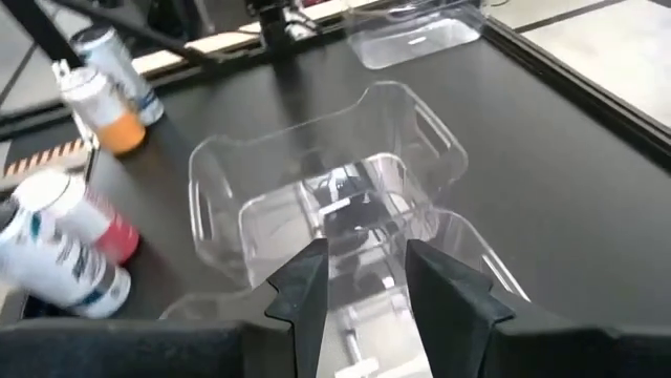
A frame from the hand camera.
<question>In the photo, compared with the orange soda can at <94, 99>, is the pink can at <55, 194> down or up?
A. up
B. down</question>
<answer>B</answer>
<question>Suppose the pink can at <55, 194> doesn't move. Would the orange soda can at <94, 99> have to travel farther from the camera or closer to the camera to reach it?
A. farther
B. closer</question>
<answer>B</answer>
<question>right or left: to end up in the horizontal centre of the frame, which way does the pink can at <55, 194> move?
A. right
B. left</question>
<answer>A</answer>
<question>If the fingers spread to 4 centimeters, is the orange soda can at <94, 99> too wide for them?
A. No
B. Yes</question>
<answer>B</answer>
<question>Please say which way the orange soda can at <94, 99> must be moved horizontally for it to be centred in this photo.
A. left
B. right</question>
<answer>B</answer>
